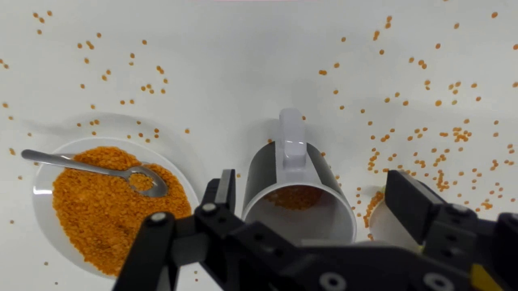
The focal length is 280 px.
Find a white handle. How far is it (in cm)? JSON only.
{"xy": [294, 146], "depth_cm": 20.1}
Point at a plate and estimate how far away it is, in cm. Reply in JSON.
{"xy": [47, 173], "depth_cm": 29.7}
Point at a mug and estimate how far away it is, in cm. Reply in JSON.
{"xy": [296, 201], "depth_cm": 30.0}
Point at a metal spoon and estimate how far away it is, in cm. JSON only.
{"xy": [31, 154], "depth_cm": 27.5}
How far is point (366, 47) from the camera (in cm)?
25.2
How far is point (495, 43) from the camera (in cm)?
24.8
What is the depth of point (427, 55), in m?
0.253
